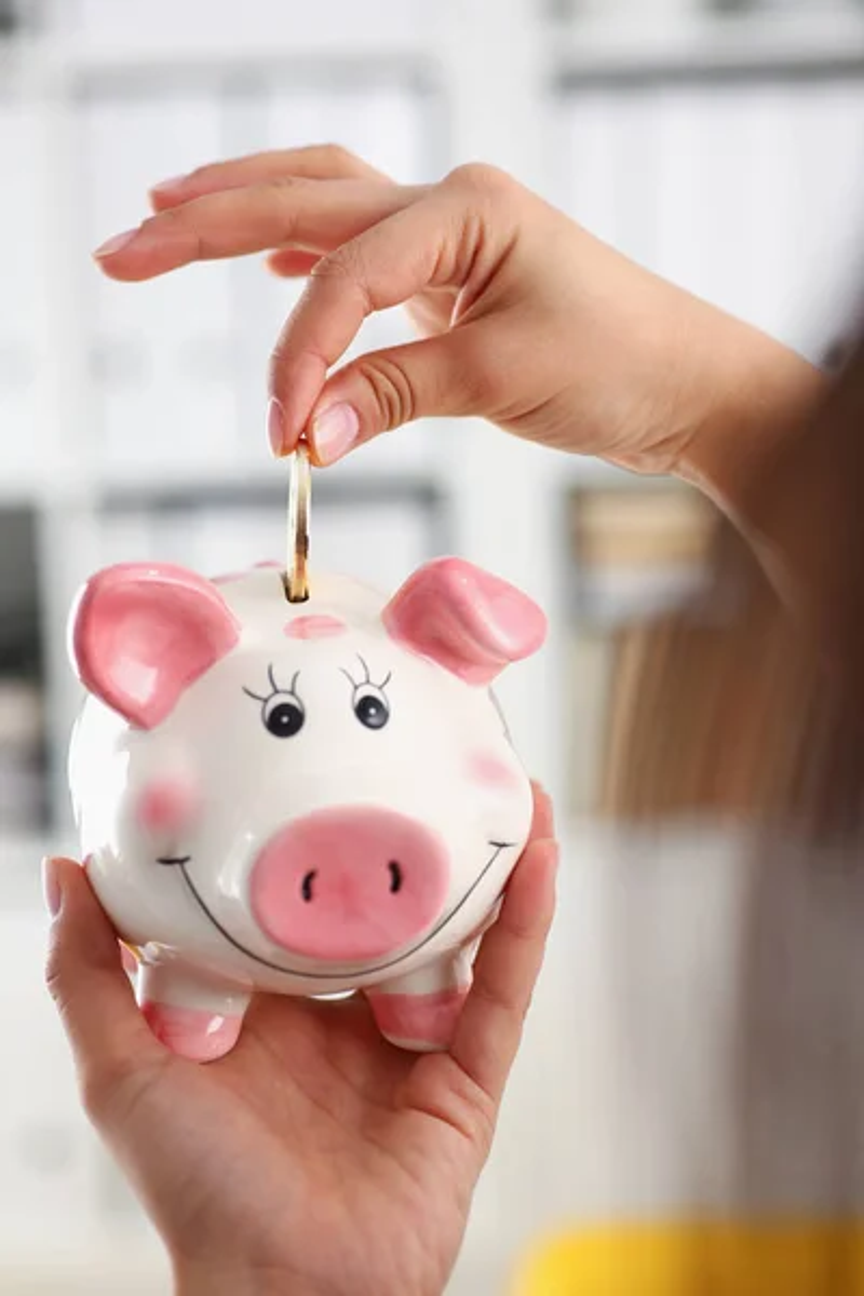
[request] For point (636,957) and the gold coin seen at (299,525), whose distance to the camera is larger?
[reply] The gold coin seen at (299,525).
[request] Tell me how far into the scene point (348,288) sits, measured from the camera.
[reply] ~513 mm.
[request] Distance of the piggy bank seen at (299,787) from camera < 200 mm?
[reply] No.
[request] Compute the norm of the vector from the piggy bank seen at (299,787) to the gold coin seen at (299,525).
[reply] ~56 mm.
